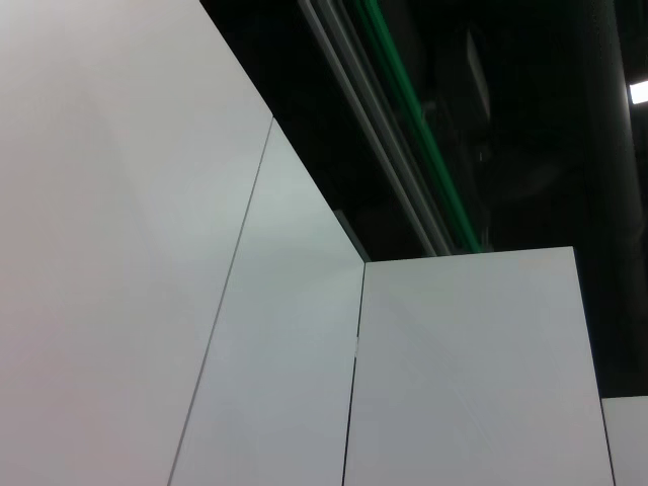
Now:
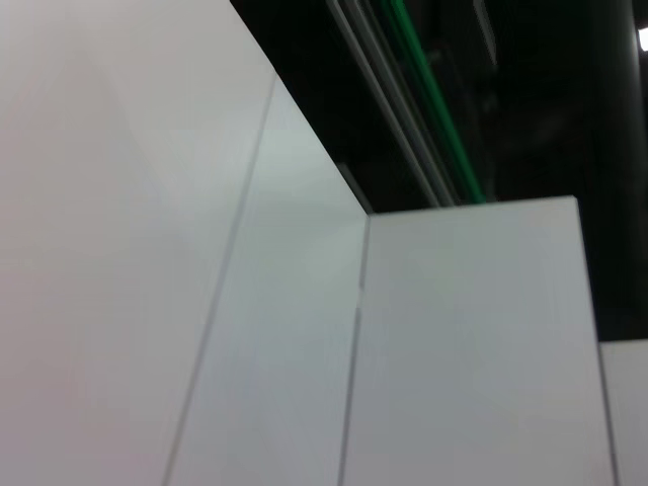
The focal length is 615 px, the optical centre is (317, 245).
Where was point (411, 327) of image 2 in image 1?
[408, 377]
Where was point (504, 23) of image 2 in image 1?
[498, 77]
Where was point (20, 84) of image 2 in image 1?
[16, 126]
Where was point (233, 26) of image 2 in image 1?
[232, 75]
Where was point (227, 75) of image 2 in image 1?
[225, 121]
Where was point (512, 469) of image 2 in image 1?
out of view
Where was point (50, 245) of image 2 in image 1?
[39, 289]
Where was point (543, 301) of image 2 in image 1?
[542, 351]
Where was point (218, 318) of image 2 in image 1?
[210, 366]
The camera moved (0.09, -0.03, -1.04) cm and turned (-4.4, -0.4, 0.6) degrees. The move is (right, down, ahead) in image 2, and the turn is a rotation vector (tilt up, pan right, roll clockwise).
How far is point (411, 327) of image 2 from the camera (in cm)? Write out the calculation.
In image 1: (408, 377)
Lens distortion: small
Corrected for the turn = (408, 377) rotated by (4.4, 0.4, -0.6) degrees = (412, 327)
Shift in x = 412 − 411 = 1 px, too small to triangulate
Estimated depth ≈ 102.9 cm
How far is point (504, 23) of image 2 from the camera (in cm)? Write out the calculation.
In image 1: (498, 77)
Lens distortion: small
Corrected for the turn = (498, 77) rotated by (4.4, 0.4, -0.6) degrees = (505, 23)
Shift in x = 505 − 504 = 1 px, too small to triangulate
Estimated depth ≈ 226.6 cm
